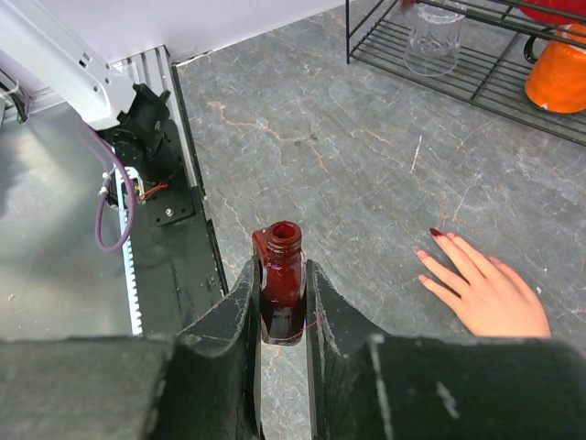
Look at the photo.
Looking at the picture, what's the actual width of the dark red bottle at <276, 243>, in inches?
Around 0.6 in.
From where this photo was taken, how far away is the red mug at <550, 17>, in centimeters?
Around 39.3 cm.
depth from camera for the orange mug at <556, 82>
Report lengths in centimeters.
Around 46.6 cm.
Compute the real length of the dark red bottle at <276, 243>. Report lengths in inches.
Around 1.8 in.
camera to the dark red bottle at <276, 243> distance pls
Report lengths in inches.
Around 4.7 in.
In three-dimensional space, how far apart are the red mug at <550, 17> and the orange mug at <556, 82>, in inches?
Around 4.1 in.
